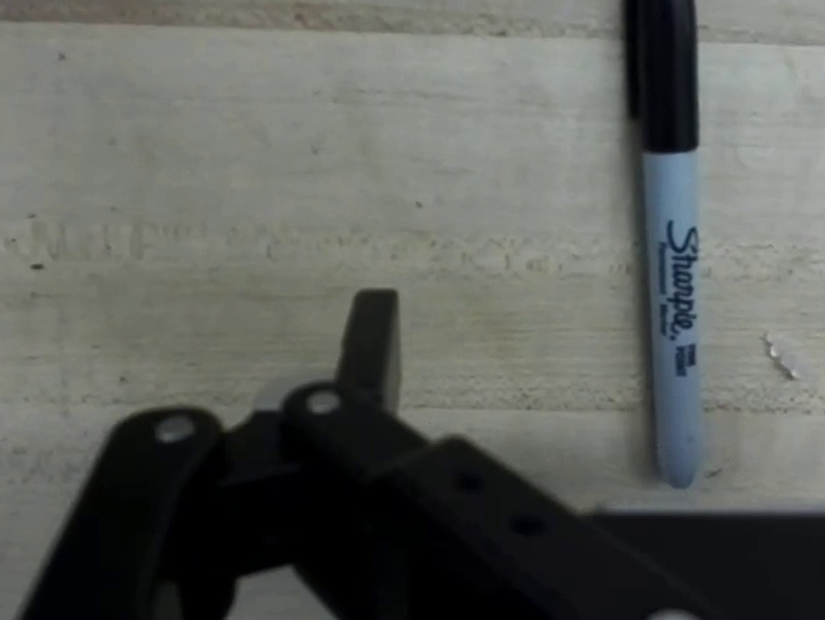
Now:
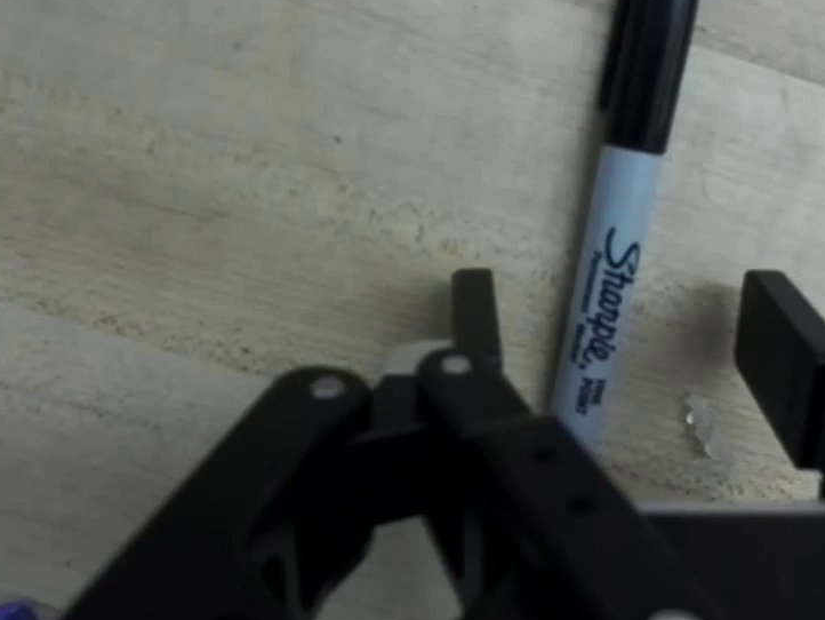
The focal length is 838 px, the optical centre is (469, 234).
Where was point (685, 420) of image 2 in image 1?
[769, 354]
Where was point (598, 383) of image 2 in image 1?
[689, 348]
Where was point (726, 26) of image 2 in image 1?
[724, 19]
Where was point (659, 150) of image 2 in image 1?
[693, 145]
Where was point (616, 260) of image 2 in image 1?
[679, 245]
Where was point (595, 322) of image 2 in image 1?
[675, 299]
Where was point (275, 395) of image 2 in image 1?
on the gripper
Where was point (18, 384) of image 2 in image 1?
hidden
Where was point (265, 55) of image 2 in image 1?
[340, 152]
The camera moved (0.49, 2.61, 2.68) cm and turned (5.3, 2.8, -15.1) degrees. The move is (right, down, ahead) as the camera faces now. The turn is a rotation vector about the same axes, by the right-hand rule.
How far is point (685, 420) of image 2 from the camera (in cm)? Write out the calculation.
Same point in image 1: (769, 354)
Lens distortion: small
Without the rotation = (769, 354) rotated by (-5.3, -2.8, 15.1) degrees = (678, 501)
Parallax in y = 501 − 420 = 81 px
Pixels from centre = 501 − 234 = 267 px
Depth = (focal length × move down − pixels from centre × move ahead) / parallax = (838 × 2.61 − 267 × 2.68) / 81 = (2187.18 − 715.56) / 81 = 1471.62 / 81 = 18.2 cm
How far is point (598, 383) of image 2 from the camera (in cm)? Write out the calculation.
Same point in image 1: (689, 348)
Lens distortion: small
Without the rotation = (689, 348) rotated by (-5.3, -2.8, 15.1) degrees = (602, 475)
Parallax in y = 475 − 383 = 92 px
Pixels from centre = 475 − 234 = 241 px
Depth = (focal length × move down − pixels from centre × move ahead) / parallax = (838 × 2.61 − 241 × 2.68) / 92 = (2187.18 − 645.88) / 92 = 1541.3 / 92 = 16.8 cm
